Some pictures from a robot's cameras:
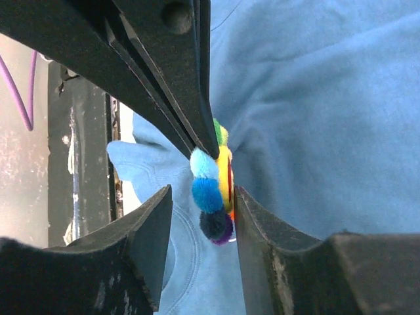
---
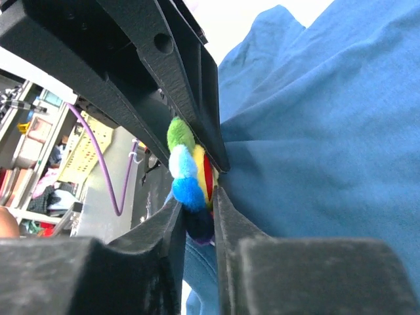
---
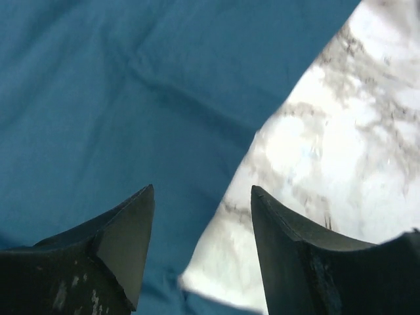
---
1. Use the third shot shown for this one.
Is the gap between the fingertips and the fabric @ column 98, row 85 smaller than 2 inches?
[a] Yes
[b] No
[b]
